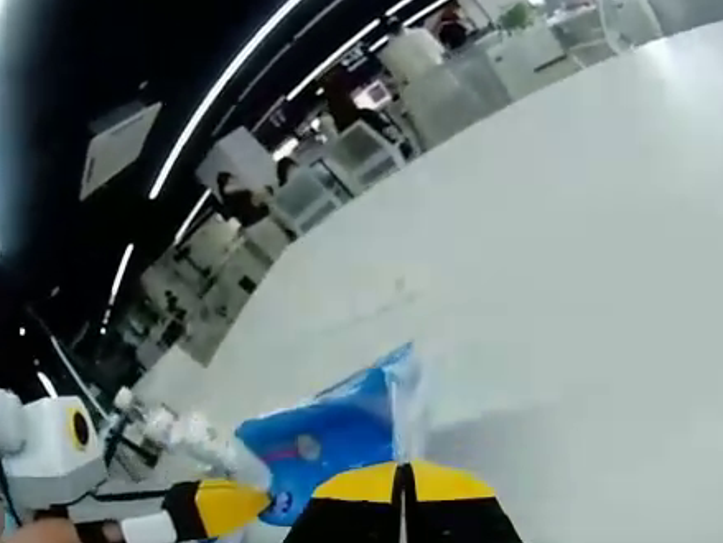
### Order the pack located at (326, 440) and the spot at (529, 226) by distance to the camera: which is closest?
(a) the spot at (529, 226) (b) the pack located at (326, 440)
(b)

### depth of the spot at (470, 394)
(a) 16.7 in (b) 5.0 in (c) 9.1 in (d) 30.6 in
(c)

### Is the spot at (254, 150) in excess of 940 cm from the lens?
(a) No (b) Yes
(a)

